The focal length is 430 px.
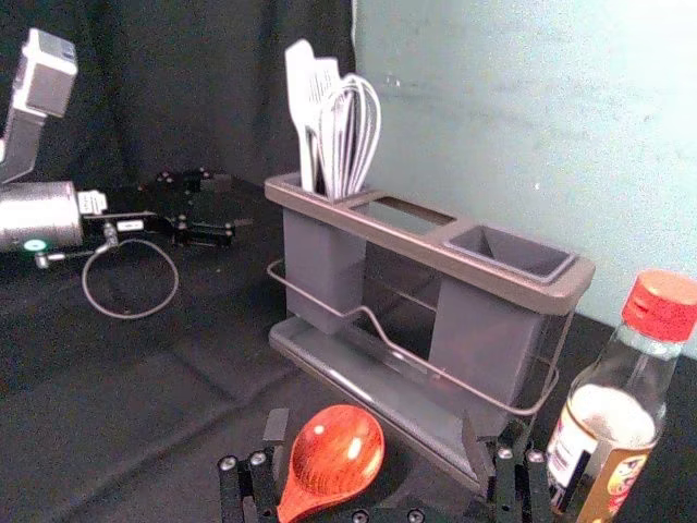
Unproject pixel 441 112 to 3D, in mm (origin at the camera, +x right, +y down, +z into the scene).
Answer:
(180, -287, 820)

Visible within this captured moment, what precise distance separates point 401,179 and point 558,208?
0.329 meters

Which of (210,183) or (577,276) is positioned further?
(210,183)

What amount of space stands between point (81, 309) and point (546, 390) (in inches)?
17.35

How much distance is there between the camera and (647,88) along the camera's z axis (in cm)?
60.0

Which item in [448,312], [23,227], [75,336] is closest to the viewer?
[448,312]

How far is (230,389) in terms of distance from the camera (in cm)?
36.2

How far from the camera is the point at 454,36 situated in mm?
754

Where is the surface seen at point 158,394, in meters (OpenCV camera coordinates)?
(-0.158, 0.110, 0.355)

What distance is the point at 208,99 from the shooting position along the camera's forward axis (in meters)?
0.825

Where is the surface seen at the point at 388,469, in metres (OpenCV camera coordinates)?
(0.029, 0.147, 0.304)

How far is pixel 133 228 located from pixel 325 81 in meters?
0.221

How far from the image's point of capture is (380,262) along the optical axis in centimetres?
57.0

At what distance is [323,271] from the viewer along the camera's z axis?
334mm

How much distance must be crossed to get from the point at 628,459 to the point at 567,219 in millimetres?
584

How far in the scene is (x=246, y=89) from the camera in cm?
84.9

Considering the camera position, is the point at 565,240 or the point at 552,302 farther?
the point at 565,240

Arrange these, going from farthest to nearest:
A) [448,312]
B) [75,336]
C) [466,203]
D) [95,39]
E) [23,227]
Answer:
[466,203]
[95,39]
[75,336]
[23,227]
[448,312]

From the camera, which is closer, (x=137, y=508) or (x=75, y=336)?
(x=137, y=508)

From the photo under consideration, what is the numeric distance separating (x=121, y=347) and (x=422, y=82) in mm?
702

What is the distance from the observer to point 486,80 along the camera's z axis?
0.743 meters

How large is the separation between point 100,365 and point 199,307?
0.108 metres

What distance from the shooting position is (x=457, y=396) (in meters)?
0.284
